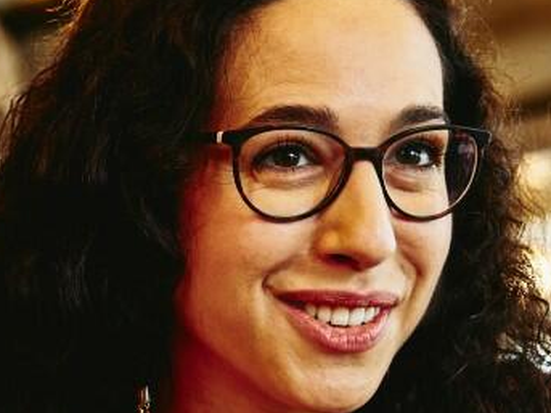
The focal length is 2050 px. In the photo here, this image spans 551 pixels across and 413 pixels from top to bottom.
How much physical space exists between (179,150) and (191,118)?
3cm

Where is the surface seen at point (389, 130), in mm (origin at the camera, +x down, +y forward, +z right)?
(-58, 1605, 88)

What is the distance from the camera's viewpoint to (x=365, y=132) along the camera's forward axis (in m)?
1.60

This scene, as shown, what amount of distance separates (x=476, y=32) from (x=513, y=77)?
118mm

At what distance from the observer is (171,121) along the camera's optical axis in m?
1.67

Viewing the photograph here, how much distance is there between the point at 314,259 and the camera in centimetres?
158

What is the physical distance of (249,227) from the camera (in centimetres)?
160

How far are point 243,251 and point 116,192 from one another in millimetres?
143

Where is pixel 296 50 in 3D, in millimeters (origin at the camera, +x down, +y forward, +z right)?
(-124, 1645, 16)

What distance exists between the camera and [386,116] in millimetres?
1605

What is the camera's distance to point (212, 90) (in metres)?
1.67

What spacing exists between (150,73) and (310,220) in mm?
205

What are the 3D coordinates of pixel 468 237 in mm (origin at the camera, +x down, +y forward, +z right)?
(27, 1816, 169)

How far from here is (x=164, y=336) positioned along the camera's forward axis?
1719 millimetres

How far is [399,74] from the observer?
1.63m

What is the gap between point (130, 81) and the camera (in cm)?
170

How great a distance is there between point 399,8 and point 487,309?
0.28 m

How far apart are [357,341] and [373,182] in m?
0.12
